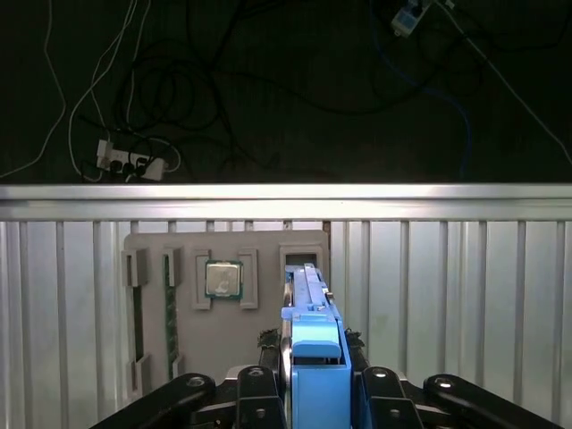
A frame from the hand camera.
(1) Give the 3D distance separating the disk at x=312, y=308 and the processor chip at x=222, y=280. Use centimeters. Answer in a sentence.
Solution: The estimated distance from the processor chip at x=222, y=280 to the disk at x=312, y=308 is 20.3 centimetres.
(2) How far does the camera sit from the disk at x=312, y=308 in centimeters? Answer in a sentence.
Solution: From the viewpoint of this photo, the disk at x=312, y=308 is 15.7 centimetres away.
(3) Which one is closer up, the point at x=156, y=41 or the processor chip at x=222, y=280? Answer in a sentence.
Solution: Comparing the point at x=156, y=41 and the processor chip at x=222, y=280, the smaller distance from the camera belongs to the processor chip at x=222, y=280.
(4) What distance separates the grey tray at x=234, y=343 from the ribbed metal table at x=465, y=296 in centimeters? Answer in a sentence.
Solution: The segment joining the grey tray at x=234, y=343 and the ribbed metal table at x=465, y=296 has a length of 24.1 centimetres.
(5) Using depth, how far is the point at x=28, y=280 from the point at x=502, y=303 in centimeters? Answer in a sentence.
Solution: As the crow flies, the point at x=28, y=280 to the point at x=502, y=303 is 49.5 centimetres.
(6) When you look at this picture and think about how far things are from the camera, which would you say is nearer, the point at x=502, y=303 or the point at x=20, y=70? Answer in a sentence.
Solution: Depth-wise, of the point at x=502, y=303 and the point at x=20, y=70, the nearer is the point at x=502, y=303.
